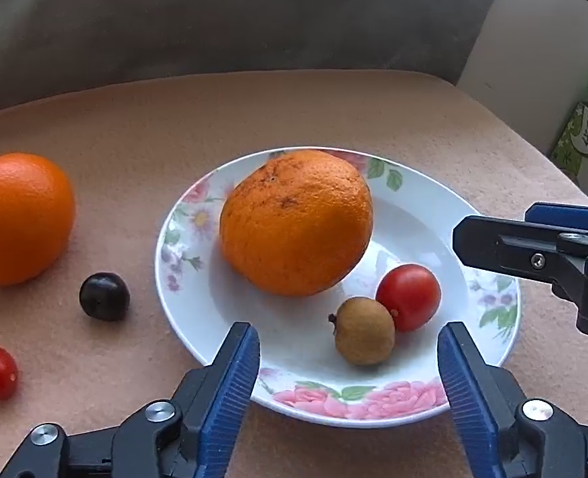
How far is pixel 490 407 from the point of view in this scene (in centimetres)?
7.3

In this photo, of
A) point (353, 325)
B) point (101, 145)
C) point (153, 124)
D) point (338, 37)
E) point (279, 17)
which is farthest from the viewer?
point (338, 37)

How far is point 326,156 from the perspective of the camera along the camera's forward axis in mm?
186

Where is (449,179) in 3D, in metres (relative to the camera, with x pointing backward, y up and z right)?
(-0.302, 0.046, 0.120)

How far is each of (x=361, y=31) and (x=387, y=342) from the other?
32.5cm

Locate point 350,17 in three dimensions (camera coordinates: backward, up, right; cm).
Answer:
(-35.5, 21.4, 4.9)

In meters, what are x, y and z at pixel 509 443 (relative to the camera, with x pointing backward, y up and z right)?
(-0.064, -0.040, 0.040)

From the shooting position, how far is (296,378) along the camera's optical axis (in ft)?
0.509

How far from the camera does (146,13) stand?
272 millimetres

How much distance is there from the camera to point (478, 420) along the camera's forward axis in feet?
0.243

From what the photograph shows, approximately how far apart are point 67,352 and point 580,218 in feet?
0.798

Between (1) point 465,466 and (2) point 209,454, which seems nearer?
(2) point 209,454

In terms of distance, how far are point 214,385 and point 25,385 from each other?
4.97 inches

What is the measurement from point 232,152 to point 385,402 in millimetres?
207

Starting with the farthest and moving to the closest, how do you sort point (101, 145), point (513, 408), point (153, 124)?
point (153, 124)
point (101, 145)
point (513, 408)

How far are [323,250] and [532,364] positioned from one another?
0.133m

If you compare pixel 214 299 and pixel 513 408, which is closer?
pixel 513 408

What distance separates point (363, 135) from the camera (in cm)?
33.3

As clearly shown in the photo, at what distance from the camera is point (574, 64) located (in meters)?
0.527

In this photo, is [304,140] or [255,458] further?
[304,140]

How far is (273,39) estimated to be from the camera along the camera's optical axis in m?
0.346

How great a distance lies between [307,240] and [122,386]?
0.103 meters

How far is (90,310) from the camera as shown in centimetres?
17.6
